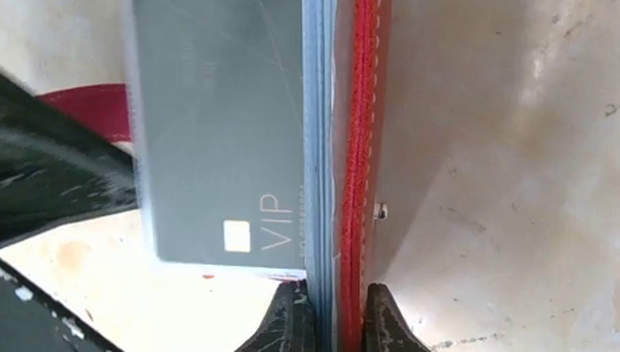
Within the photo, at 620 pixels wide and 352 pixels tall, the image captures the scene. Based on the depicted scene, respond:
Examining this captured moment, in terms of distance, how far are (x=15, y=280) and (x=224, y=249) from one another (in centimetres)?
14.7

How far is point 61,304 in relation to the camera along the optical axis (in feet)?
0.894

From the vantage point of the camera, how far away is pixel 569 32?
0.142 m

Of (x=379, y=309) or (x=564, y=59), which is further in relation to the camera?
(x=564, y=59)

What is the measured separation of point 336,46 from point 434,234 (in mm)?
85

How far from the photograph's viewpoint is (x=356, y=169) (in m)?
0.109

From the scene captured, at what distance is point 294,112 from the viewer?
0.563 ft

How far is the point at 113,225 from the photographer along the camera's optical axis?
0.242 meters

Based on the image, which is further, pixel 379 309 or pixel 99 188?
pixel 99 188

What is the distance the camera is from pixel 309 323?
0.359ft

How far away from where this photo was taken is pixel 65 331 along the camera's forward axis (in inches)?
10.81

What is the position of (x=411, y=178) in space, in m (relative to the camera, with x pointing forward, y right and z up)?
(0.172, 0.030, -0.001)

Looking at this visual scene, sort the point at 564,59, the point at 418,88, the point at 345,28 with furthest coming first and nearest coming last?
the point at 418,88 > the point at 564,59 > the point at 345,28

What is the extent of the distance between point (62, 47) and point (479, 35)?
0.517 feet

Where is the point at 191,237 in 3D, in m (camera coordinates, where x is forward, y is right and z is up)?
(0.194, -0.039, -0.020)

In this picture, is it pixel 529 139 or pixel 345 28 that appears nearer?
pixel 345 28

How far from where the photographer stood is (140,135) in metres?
0.188

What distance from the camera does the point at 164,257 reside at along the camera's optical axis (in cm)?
19.8

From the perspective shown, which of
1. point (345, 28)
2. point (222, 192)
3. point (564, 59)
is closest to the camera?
point (345, 28)

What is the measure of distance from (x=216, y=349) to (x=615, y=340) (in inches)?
5.81

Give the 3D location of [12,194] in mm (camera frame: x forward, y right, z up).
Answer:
(174, -85, -6)

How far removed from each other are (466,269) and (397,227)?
0.024 metres

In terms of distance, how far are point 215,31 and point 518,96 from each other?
87 millimetres
